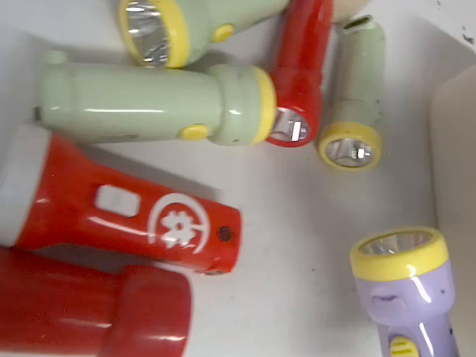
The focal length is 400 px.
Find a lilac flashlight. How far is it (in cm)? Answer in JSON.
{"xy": [399, 261], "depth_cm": 17.4}
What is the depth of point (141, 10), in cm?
21.6
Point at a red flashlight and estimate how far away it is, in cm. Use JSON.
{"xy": [297, 77], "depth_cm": 25.5}
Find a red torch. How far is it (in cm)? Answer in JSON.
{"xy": [61, 200], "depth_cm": 15.9}
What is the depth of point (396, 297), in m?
0.18
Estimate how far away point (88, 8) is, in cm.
22.7
